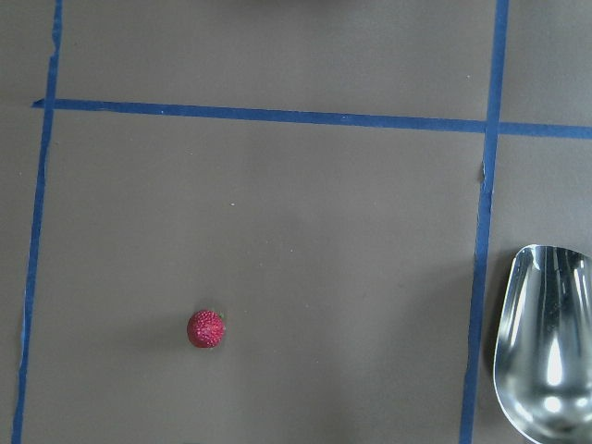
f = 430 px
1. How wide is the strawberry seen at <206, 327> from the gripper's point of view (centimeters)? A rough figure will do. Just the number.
3
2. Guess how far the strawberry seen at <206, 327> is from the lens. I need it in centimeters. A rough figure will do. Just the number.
35
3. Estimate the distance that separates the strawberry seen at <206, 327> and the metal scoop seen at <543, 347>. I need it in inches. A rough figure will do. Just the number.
11
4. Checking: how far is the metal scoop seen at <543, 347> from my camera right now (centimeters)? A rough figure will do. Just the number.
34
